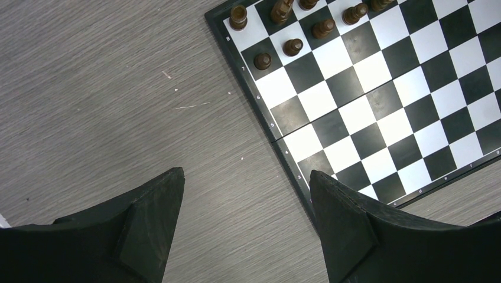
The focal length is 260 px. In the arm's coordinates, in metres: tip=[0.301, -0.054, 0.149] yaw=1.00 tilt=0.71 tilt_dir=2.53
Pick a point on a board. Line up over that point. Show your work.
Board: pixel (376, 106)
Going straight down, the gripper lands at: (242, 139)
Gap right in the picture ≈ 0.140 m
Gap up in the picture ≈ 0.036 m
Picture right, in the arm's axes = (cos(yaw), sin(yaw)) = (cos(1.00), sin(1.00)) = (0.540, 0.841)
Picture up, in the arm's axes = (-sin(yaw), cos(yaw)) = (-0.841, 0.540)
Move = gap right × picture right + gap up × picture up = 0.140 × (0.540, 0.841) + 0.036 × (-0.841, 0.540) = (0.045, 0.137) m
Target = tip + move = (0.301, -0.054) + (0.045, 0.137) = (0.346, 0.083) m
Length of the move = √(0.045² + 0.137²) = 0.144 m
Already lined up (within 0.02 m)? 0.144 ≥ 0.02, so no
